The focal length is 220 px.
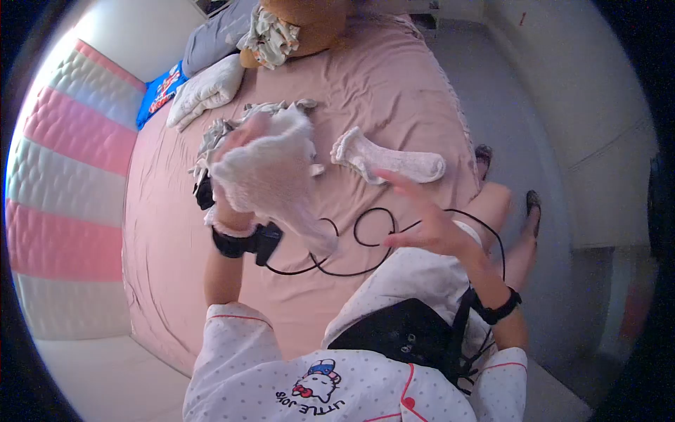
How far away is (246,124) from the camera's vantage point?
0.170 metres

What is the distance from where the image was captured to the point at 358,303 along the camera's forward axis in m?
0.406

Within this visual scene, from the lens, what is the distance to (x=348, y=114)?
0.590m

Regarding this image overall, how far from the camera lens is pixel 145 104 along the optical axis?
0.894 metres

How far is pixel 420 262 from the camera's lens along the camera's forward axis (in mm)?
386

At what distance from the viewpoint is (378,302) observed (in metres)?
0.374

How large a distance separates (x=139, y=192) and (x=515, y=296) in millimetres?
1450

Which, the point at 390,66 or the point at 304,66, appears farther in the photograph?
the point at 304,66

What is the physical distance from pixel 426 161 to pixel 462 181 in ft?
0.363

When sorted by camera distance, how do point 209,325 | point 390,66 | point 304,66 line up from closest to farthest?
1. point 209,325
2. point 390,66
3. point 304,66

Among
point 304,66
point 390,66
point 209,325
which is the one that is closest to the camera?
point 209,325

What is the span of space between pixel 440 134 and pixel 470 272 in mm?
407

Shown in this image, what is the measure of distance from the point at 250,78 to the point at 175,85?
0.586m

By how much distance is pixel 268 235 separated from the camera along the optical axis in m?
0.289

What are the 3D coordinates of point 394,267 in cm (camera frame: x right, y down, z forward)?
(12.2, 12.3, 42.6)

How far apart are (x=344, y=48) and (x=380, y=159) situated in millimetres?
478

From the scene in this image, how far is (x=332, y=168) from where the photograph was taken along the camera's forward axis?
0.576m

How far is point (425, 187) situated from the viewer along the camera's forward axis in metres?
0.491

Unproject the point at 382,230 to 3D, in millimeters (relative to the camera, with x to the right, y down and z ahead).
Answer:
(112, 54, 506)

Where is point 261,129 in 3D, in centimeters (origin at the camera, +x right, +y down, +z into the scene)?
(-6.3, -6.6, 16.8)

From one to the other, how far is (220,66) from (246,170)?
0.874m

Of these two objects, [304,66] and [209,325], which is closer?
[209,325]
